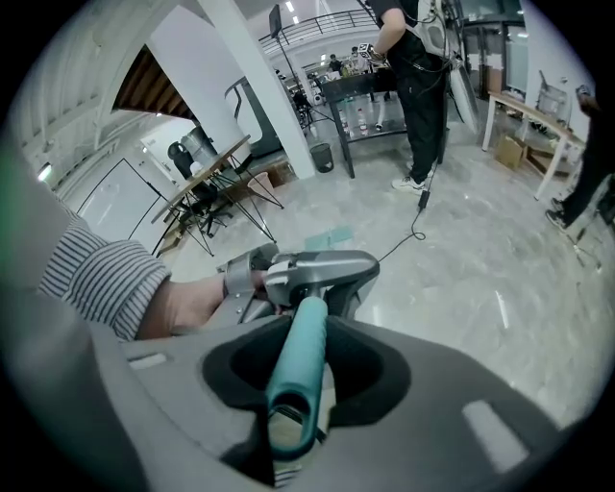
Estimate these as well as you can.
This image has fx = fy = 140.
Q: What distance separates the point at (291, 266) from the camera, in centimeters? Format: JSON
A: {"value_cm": 15}
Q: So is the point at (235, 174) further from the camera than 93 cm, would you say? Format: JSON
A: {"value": true}
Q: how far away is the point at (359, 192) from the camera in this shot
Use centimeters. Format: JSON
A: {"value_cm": 122}
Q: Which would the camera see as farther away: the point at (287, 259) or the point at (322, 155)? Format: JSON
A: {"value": "point at (322, 155)"}
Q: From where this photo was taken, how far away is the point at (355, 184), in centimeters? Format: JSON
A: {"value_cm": 130}
